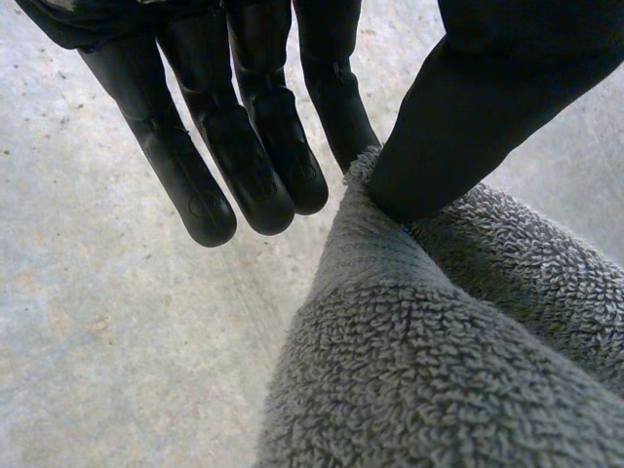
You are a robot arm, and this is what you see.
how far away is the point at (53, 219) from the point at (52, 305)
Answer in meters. around 0.146m
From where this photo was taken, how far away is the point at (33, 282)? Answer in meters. around 0.628m
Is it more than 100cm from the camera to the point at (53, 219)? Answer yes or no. no
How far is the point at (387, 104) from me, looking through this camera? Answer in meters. around 0.936m
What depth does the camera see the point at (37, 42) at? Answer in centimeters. around 68.7cm
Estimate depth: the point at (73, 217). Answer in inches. around 26.1in
